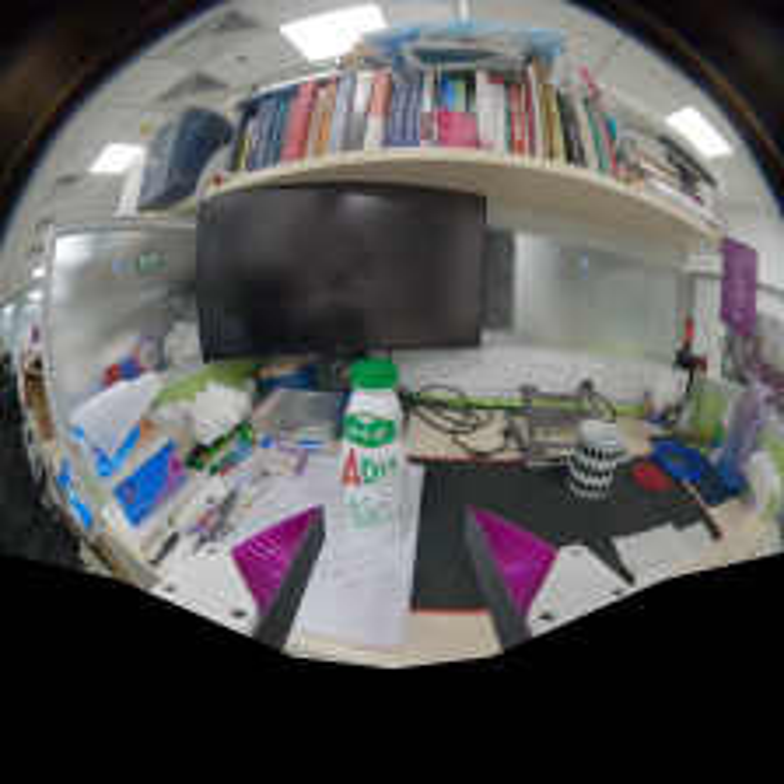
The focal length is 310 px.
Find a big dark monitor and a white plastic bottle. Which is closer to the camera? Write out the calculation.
Big dark monitor: at (302, 267), depth: about 49.5 cm
White plastic bottle: at (372, 449), depth: about 26.8 cm
Compare the depths: 26.8 < 49.5
Answer: white plastic bottle
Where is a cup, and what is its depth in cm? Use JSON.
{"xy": [600, 446], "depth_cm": 34.4}
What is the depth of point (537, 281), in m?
0.612
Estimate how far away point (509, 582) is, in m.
0.080
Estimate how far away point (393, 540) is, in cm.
31.4
